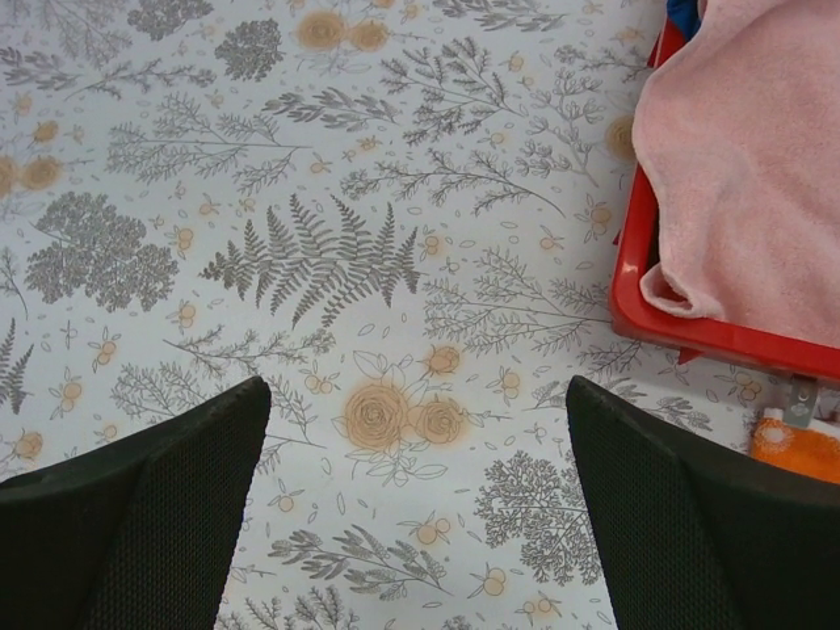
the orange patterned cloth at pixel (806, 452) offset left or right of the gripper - Right: 21.6cm
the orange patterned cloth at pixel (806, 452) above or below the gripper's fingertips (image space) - Below
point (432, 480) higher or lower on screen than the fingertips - Lower
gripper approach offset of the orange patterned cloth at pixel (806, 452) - 4.6cm
